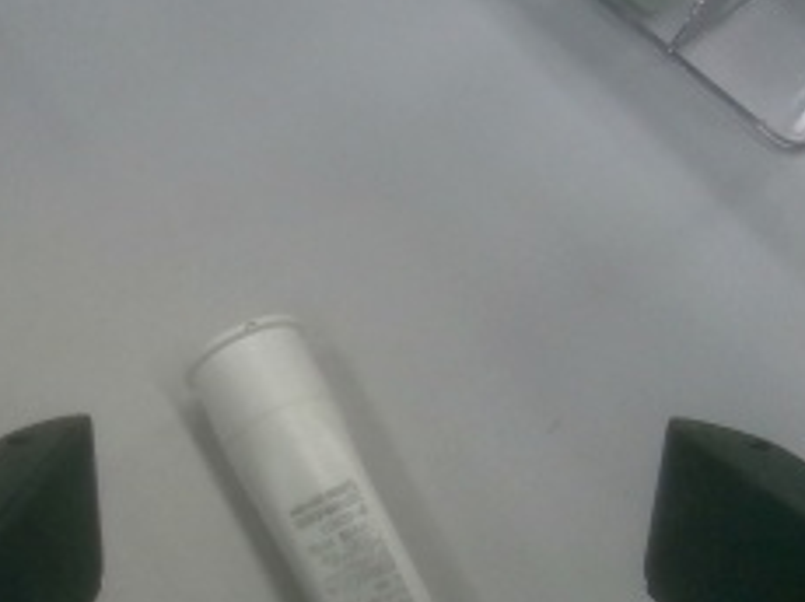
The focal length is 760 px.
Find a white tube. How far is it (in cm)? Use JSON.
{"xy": [257, 376], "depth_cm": 14.3}
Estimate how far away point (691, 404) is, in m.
0.168
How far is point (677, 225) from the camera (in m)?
0.184
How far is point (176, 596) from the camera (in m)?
0.153
